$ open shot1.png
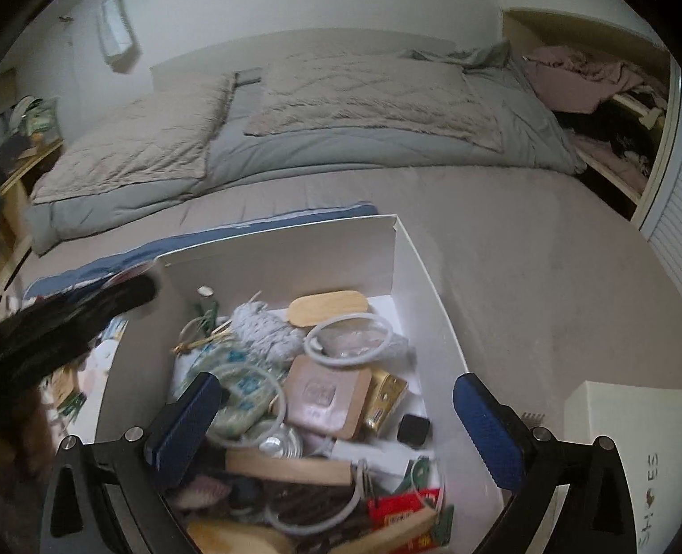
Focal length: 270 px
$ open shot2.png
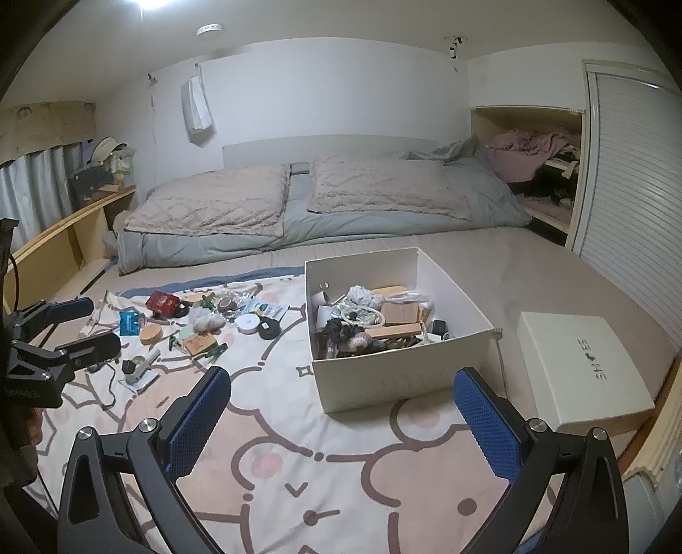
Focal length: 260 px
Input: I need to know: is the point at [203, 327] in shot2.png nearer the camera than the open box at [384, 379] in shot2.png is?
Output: nope
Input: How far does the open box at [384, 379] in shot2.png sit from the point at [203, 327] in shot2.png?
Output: roughly 0.394 m
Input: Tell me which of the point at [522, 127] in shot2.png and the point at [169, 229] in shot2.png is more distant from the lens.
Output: the point at [522, 127] in shot2.png
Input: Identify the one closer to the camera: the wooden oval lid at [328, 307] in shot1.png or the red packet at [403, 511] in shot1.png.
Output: the red packet
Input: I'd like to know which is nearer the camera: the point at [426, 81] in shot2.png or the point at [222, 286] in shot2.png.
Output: the point at [222, 286] in shot2.png
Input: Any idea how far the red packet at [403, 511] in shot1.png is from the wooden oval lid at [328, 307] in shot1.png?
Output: roughly 0.220 m
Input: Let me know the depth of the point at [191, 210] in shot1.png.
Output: roughly 0.567 m
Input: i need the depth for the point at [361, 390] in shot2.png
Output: roughly 0.347 m
